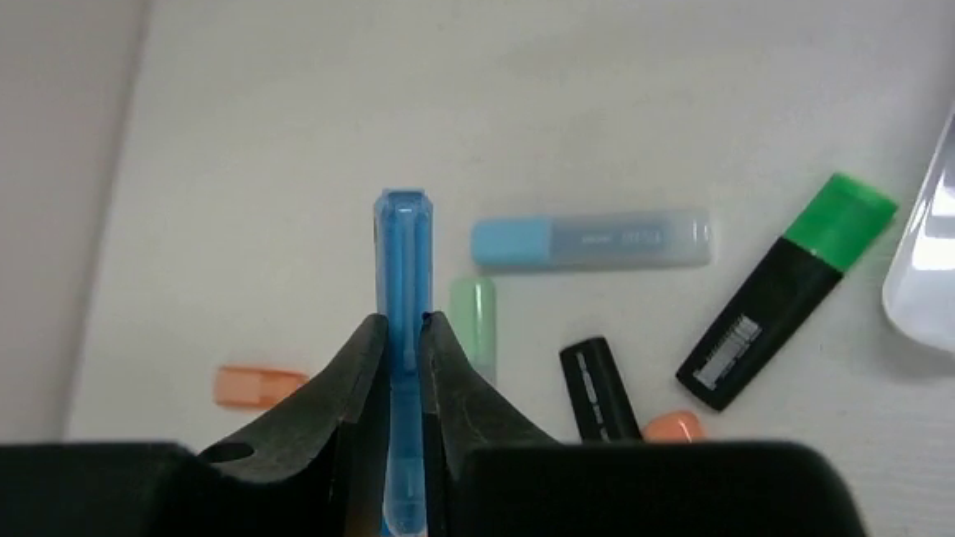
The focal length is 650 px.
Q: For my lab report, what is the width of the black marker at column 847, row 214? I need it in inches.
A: 1.0 inches
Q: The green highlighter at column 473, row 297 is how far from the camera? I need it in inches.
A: 13.1 inches
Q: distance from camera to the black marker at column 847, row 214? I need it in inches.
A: 9.8 inches
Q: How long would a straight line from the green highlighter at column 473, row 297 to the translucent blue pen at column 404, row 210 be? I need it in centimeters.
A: 18.3 centimeters
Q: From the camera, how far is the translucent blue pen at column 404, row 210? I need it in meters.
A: 0.155 meters
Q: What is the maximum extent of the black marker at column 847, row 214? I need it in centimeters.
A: 10.5 centimeters
